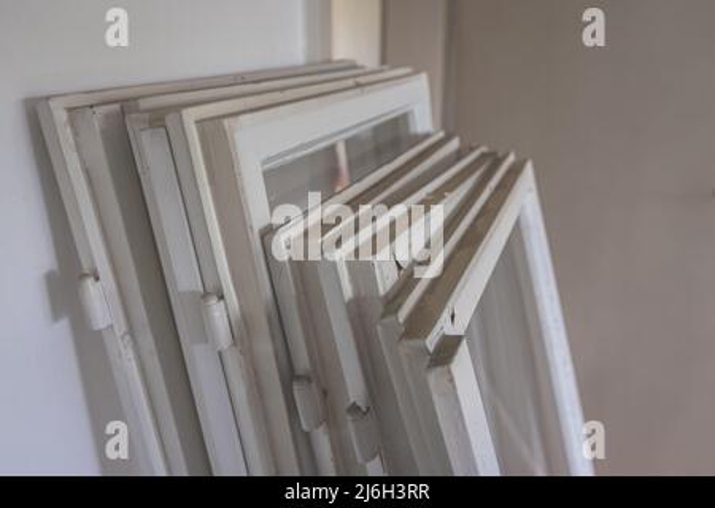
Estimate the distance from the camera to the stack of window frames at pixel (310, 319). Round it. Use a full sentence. In this image, the depth of the stack of window frames at pixel (310, 319) is roughly 1.20 m.
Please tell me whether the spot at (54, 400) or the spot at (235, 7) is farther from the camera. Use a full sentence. Of the spot at (54, 400) and the spot at (235, 7), the camera is farther from the spot at (235, 7).
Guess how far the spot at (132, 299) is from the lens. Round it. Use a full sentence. From the viewpoint of this photo, the spot at (132, 299) is 1.17 m away.
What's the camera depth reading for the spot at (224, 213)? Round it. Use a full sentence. By my estimate, the spot at (224, 213) is 1.14 m from the camera.
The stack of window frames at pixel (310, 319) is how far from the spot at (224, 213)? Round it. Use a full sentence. Going straight from the spot at (224, 213) to the stack of window frames at pixel (310, 319) covers 0.21 m.
